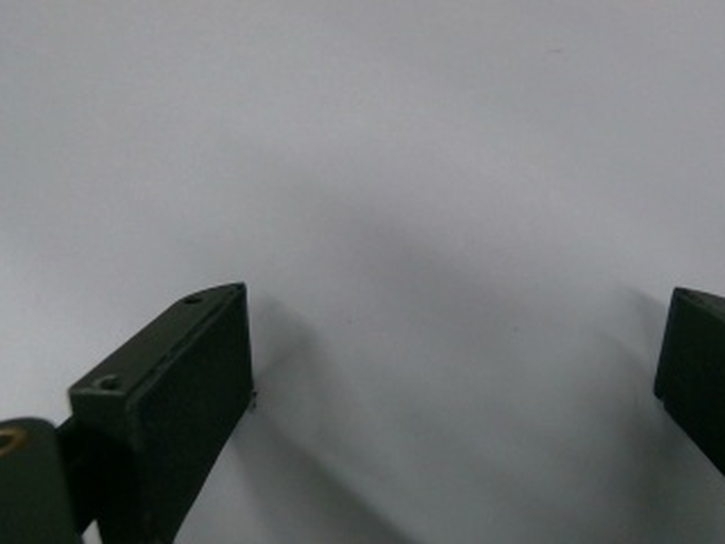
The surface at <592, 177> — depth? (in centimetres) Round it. 13 cm.
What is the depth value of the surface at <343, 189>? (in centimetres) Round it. 14 cm.
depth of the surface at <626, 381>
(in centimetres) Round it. 12 cm.
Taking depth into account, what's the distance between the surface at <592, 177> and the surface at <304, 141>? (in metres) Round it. 0.08 m.
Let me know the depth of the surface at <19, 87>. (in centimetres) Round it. 16 cm.
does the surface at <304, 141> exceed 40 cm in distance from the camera No.
